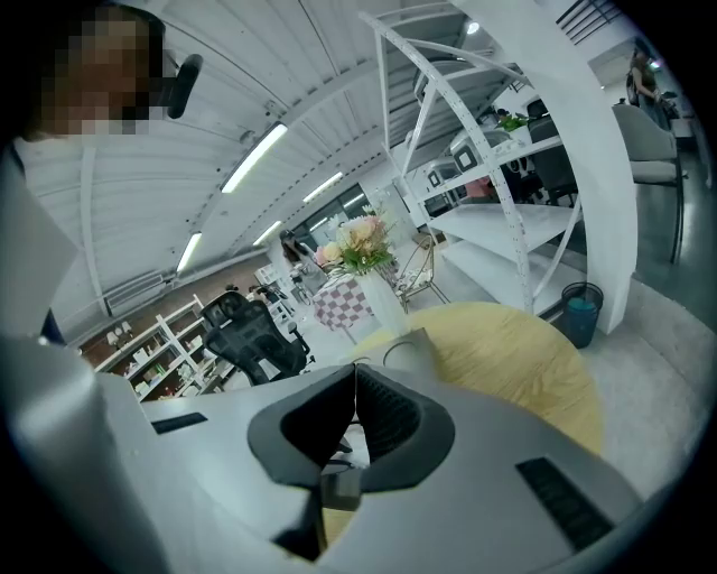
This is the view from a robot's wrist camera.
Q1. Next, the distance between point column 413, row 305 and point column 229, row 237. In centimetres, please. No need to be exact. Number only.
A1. 473

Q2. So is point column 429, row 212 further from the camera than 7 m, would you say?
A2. no

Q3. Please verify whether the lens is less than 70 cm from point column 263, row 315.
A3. no

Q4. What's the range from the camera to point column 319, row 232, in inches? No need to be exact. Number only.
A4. 177

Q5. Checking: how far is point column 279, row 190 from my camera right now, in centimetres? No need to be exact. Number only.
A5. 340

